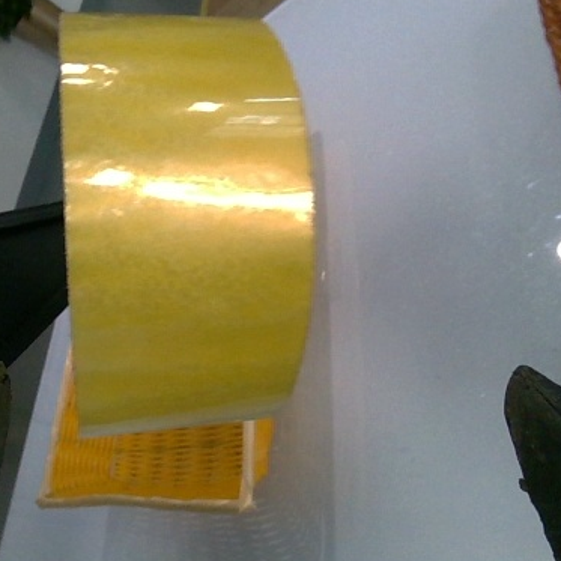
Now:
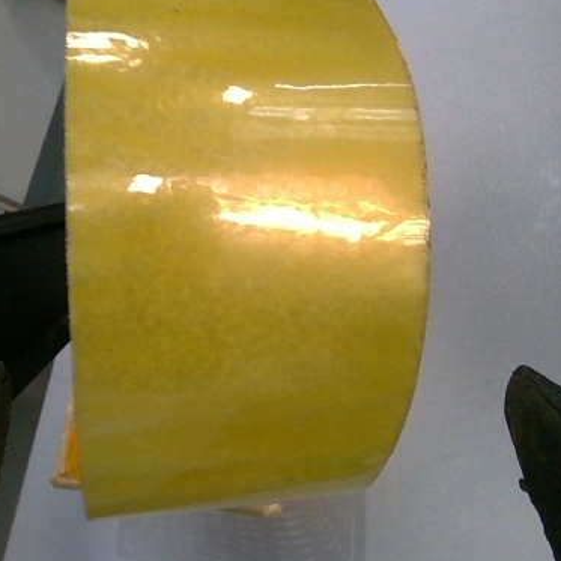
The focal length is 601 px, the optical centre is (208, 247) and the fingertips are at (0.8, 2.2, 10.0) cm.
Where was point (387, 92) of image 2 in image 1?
[285, 104]
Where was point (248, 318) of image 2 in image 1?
[197, 266]
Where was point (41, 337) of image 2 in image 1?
[38, 310]
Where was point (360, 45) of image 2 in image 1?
[266, 72]
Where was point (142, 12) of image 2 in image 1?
[113, 50]
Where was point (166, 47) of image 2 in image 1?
[130, 73]
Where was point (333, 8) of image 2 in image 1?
[248, 47]
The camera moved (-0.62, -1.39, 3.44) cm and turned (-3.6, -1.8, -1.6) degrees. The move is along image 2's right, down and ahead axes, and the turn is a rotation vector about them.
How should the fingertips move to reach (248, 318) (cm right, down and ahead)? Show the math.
Same point in image 1: (197, 266)
Lens distortion: small
Without the rotation = (197, 266) rotated by (3.6, 1.8, 1.6) degrees = (216, 228)
Parallax in y = 228 - 318 = -90 px
Pixels from centre = 228 - 247 = -19 px
Depth = (focal length × move down - pixels from centre × move ahead) / parallax = (601 × (-1.39) - (-19) × 3.44) / (-90) = (-835.39 - (-65.36)) / (-90) = -770.03 / (-90) = 8.6 cm
Right of the camera = (x - centre x) × depth / focal length = (248 - 208) × 8.6 / 601 = 0.6 cm
Down from the camera = (y - centre y) × depth / focal length = (318 - 247) × 8.6 / 601 = 1.0 cm
Offset = (right, down, depth) - fingertips = (0.6, 1.0, 8.6) - (0.8, 2.2, 10.0) = (-0.2, -1.2, -1.4) cm
Would closing now pinch that exact spot? no
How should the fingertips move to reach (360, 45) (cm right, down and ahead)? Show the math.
Same point in image 1: (266, 72)
Lens distortion: small
Without the rotation = (266, 72) rotated by (3.6, 1.8, 1.6) degrees = (292, 31)
Parallax in x = 292 - 360 = -68 px
Pixels from centre = 292 - 208 = 84 px
Depth = (focal length × move right - pixels from centre × move ahead) / parallax = (601 × (-0.62) - 84 × 3.44) / (-68) = (-372.62 - 288.96) / (-68) = -661.58 / (-68) = 9.7 cm
Right of the camera = (x - centre x) × depth / focal length = (360 - 208) × 9.7 / 601 = 2.5 cm
Down from the camera = (y - centre y) × depth / focal length = (45 - 247) × 9.7 / 601 = -3.3 cm
Offset = (right, down, depth) - fingertips = (2.5, -3.3, 9.7) - (0.8, 2.2, 10.0) = (1.7, -5.5, -0.3) cm
Would closing now pinch that exact spot? no
